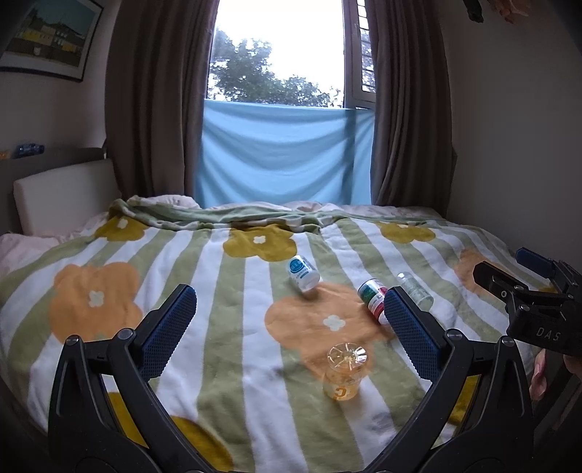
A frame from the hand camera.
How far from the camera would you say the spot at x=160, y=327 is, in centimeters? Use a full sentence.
The z-distance from the camera to the spot at x=160, y=327 is 7.2cm.

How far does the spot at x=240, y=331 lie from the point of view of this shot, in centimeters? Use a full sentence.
The spot at x=240, y=331 has a depth from the camera of 39.2cm.

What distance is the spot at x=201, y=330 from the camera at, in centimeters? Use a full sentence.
The camera sees the spot at x=201, y=330 at a depth of 37.8cm.

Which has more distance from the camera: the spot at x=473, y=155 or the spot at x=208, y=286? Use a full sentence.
In terms of distance to the camera, between the spot at x=208, y=286 and the spot at x=473, y=155 the larger belongs to the spot at x=473, y=155.

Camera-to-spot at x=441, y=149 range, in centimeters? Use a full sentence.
From where the picture was taken, the spot at x=441, y=149 is about 117.0cm away.

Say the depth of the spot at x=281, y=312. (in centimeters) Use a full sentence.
The spot at x=281, y=312 lies at roughly 45.6cm from the camera.

